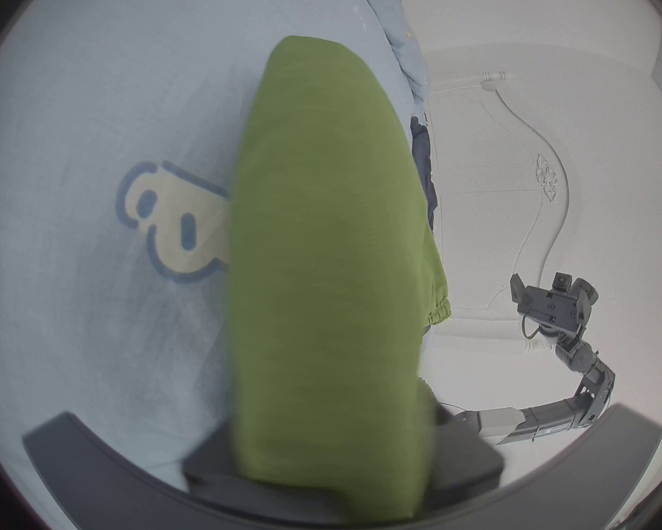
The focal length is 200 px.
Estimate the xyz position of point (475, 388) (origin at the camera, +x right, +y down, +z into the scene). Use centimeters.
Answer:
(59.4, 52.8, 63.7)

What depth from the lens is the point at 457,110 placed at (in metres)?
0.755

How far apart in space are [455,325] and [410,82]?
938 mm

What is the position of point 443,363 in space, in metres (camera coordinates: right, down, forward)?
(0.472, 0.424, 0.725)

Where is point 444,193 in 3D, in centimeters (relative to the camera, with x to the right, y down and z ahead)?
(51.7, -32.3, 79.1)

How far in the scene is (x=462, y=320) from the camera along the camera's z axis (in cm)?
70.5

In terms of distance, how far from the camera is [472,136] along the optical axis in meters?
0.716

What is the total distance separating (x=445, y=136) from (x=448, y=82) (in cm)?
44.0

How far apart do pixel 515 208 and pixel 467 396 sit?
823mm

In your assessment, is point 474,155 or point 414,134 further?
point 474,155

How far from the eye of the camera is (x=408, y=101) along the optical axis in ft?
1.504

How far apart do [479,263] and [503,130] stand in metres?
0.670

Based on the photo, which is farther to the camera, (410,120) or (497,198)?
(497,198)

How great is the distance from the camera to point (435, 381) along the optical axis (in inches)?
28.79

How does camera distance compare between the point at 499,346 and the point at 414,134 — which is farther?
the point at 499,346

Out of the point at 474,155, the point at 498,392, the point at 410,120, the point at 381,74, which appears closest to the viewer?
the point at 381,74

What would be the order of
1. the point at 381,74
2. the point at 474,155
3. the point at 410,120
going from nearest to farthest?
1. the point at 381,74
2. the point at 410,120
3. the point at 474,155

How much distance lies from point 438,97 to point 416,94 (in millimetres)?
528

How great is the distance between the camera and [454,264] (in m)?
0.746

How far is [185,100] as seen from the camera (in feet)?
0.164

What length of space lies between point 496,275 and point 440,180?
0.489 meters

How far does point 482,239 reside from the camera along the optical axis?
68.5cm

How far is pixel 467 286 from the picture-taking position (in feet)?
2.325
